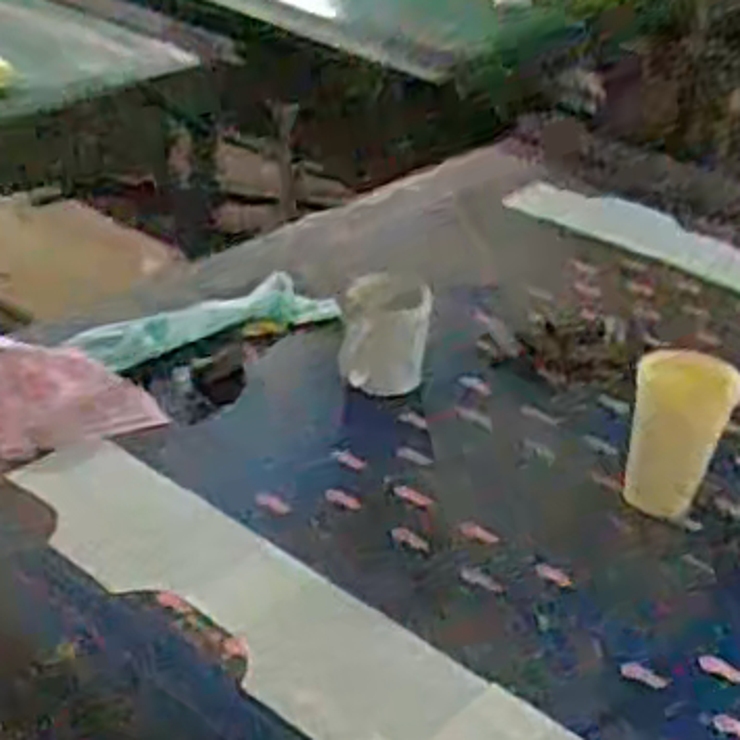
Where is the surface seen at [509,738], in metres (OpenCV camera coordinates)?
(0.100, 0.263, 0.836)

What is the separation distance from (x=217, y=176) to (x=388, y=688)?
2.059 m

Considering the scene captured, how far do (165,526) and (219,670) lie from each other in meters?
0.181

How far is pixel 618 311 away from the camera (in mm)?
1429

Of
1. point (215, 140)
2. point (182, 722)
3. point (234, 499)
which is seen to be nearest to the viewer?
point (182, 722)

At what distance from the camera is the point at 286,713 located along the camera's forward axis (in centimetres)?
84.6

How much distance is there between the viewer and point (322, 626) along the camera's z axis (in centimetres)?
92.2

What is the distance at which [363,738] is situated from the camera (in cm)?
82.9

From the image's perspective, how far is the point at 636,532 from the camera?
1.080m

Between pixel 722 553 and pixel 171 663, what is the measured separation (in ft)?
1.607

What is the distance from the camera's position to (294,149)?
2858 millimetres

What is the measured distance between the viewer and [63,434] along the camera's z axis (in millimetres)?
1123

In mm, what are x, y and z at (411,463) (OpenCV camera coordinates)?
(39, 91, 1143)

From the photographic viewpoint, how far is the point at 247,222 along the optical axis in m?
2.855

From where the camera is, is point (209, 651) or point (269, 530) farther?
point (269, 530)

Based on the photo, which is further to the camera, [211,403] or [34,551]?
[211,403]

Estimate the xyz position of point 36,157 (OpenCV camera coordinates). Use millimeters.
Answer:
(-726, -454, 2648)

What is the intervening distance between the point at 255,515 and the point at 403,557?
14.1 cm

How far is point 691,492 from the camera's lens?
1082 mm

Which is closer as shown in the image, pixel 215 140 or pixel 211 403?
pixel 211 403

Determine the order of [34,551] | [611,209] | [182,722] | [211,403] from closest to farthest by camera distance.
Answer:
[182,722]
[34,551]
[211,403]
[611,209]

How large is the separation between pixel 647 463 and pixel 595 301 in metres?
0.401

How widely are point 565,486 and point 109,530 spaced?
1.381 ft
